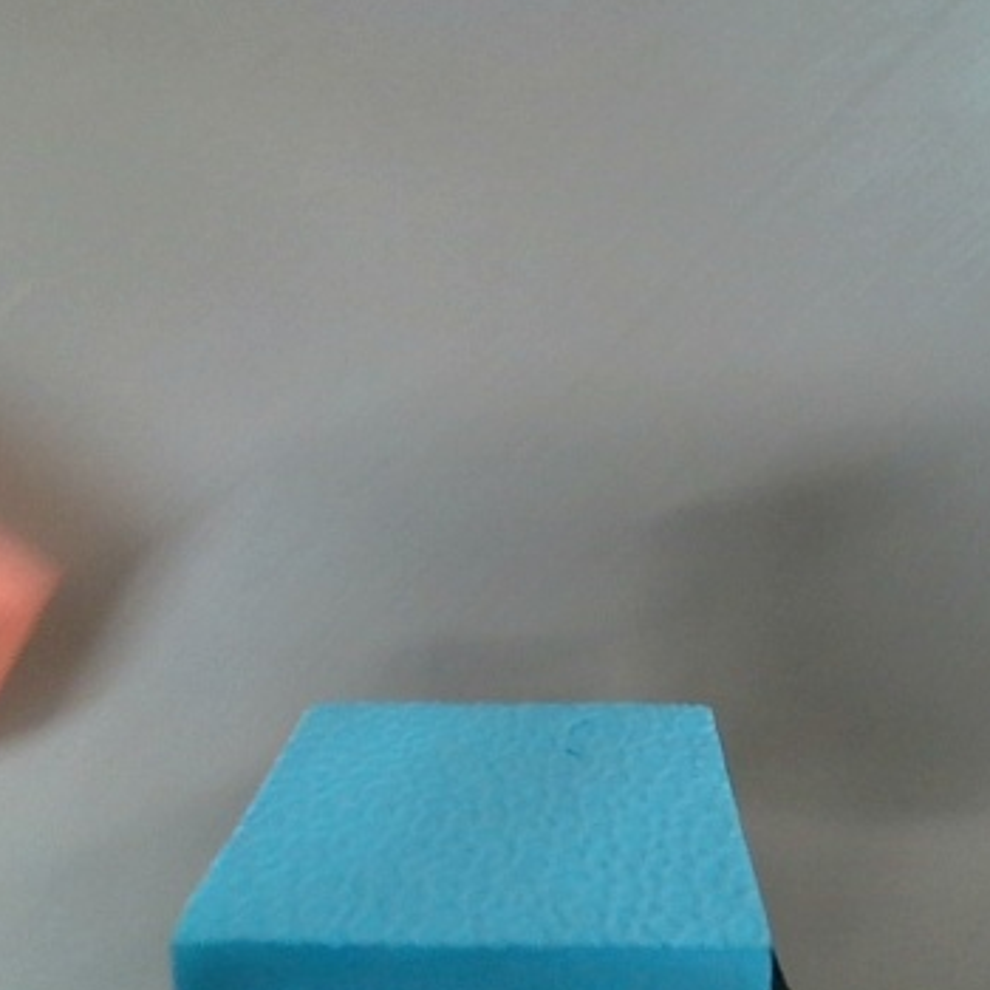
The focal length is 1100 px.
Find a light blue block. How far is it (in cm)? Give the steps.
Pixel: (473, 943)
Opposite edges: (173, 957), (770, 957)
Apparent size = 770 - 173 = 597 px
Physical size ≈ 5.7 cm
Depth = focal length · physical size / apparent size = 1100 · 5.7 / 597 = 10.5 cm
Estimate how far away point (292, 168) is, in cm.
22.8
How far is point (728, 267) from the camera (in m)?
0.214
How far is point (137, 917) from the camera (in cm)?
27.4
